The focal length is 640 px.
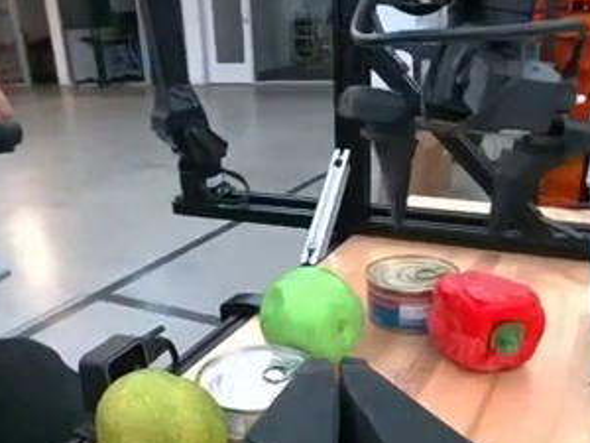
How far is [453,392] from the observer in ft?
1.543

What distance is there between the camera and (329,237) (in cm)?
75.8

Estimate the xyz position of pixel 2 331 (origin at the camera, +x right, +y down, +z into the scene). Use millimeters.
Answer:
(-1080, 406, 2277)

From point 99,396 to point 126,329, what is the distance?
1919 mm

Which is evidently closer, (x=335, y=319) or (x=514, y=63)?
(x=514, y=63)

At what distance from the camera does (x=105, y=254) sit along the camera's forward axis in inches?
117.84

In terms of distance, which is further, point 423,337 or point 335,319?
point 423,337

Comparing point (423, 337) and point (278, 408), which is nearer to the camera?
point (278, 408)

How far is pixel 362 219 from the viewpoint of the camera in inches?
31.81

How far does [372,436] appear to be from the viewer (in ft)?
0.249

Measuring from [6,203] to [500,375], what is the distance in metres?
3.968

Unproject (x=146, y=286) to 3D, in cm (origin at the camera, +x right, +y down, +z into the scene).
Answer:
(-63.1, 27.7, 266.7)

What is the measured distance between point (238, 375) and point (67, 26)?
6.122 meters

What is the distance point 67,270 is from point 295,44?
381.6 centimetres

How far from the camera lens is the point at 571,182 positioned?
98.56 inches

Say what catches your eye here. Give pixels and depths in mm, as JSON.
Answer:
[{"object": "pepper", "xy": [484, 319], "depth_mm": 474}]

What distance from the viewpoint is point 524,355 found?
48.7 centimetres

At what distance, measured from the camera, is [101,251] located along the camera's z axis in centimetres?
305.4
